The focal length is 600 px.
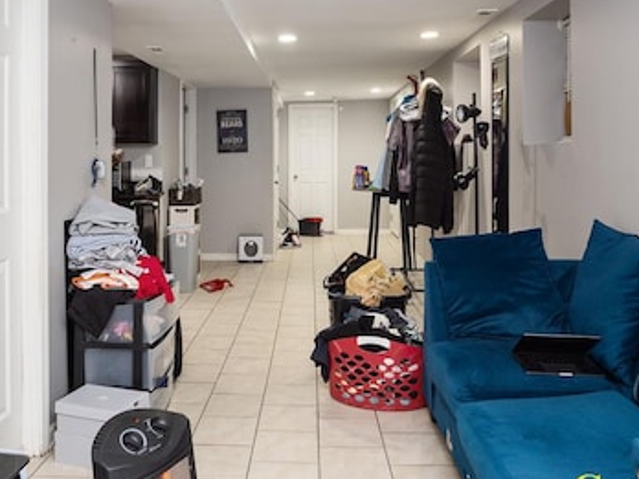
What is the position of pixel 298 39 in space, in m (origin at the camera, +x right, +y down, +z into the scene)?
(-0.19, -1.74, 5.01)

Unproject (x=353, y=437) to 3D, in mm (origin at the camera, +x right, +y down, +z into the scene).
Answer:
(147, 892, 2886)

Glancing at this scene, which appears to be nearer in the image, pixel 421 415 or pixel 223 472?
pixel 223 472

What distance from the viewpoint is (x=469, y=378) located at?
2.34 meters

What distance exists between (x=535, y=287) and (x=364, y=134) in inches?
306

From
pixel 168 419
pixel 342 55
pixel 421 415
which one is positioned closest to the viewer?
pixel 168 419

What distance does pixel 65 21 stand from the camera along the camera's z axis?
8.75ft

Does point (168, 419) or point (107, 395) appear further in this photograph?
point (107, 395)

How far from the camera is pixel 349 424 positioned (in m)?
3.01

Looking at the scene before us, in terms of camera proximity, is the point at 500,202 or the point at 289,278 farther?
the point at 289,278

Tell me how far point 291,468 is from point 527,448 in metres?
1.13

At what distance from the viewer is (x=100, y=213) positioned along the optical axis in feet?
9.46

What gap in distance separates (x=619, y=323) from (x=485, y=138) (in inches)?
102

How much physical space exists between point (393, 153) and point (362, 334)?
8.50ft

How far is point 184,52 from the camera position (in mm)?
4873

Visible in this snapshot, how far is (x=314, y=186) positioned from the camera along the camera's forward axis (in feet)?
34.1

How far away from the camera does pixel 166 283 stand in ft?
9.70

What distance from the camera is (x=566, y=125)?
360cm

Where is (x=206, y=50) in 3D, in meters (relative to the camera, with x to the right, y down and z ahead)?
(-0.95, -1.59, 4.81)

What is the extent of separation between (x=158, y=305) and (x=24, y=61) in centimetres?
129

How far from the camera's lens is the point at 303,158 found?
1033 centimetres

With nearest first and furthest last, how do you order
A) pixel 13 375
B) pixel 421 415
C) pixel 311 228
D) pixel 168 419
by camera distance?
pixel 168 419 < pixel 13 375 < pixel 421 415 < pixel 311 228

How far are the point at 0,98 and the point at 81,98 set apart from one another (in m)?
0.67
